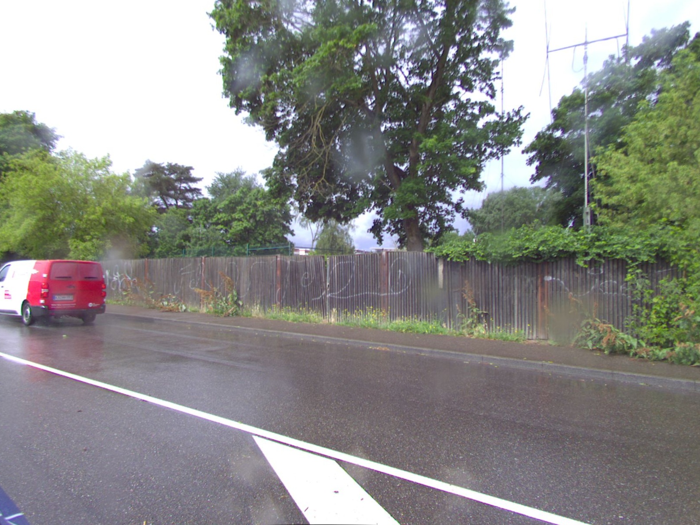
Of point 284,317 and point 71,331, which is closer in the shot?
point 71,331

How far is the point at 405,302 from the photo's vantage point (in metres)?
11.8

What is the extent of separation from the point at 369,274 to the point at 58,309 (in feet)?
27.1

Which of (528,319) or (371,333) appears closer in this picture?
(528,319)

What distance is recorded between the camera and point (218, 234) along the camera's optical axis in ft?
208

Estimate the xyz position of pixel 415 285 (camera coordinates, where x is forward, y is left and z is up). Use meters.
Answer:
(11.70, -1.73, -0.58)

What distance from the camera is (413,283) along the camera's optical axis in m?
11.7

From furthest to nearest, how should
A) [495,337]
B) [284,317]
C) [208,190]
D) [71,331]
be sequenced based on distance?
[208,190], [284,317], [71,331], [495,337]

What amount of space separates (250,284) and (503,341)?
28.7ft

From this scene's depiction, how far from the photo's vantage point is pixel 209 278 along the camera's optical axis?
1633cm

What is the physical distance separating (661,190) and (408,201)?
29.7 feet

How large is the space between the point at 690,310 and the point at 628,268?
3.99 ft

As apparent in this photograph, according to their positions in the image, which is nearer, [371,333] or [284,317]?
[371,333]

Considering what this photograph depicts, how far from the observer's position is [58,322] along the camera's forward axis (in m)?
11.5

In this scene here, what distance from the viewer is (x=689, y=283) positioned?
338 inches

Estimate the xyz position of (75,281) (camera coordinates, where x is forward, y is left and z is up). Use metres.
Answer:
(11.25, 7.32, -0.49)

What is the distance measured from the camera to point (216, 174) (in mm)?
75896

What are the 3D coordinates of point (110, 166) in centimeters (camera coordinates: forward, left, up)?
(2728, 1541, 600)

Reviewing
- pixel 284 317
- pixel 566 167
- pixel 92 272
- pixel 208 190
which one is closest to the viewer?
pixel 92 272

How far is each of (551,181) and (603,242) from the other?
23.4 metres

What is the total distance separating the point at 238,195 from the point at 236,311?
59.1 meters

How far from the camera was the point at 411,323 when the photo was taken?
11185 mm

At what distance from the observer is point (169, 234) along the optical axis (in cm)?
6398
